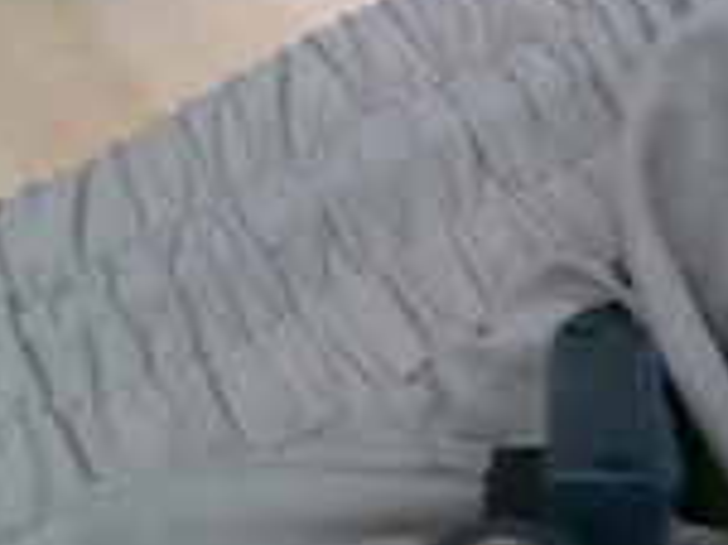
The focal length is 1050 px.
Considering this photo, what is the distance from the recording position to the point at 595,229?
115 millimetres

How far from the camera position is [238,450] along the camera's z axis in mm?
113

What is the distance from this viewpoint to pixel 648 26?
0.415 ft

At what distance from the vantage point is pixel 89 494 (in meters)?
0.11

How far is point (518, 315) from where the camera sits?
111mm

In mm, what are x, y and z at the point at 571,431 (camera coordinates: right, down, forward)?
(16, 12, 79)

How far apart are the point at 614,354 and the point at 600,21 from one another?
2.21 inches

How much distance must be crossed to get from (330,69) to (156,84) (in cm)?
3.0

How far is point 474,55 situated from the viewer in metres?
0.13

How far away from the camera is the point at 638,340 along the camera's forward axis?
93 millimetres

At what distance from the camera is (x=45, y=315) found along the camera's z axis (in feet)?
0.41

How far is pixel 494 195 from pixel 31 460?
0.06m

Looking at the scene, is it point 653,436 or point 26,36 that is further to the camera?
point 26,36

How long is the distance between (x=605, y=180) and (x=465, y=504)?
0.04 metres

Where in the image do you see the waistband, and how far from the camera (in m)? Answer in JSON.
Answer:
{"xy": [315, 315], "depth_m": 0.118}

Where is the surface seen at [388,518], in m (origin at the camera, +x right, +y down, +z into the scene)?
(0.003, 0.024, 0.102)

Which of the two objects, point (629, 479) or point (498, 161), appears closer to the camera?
point (629, 479)

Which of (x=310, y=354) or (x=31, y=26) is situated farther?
(x=31, y=26)
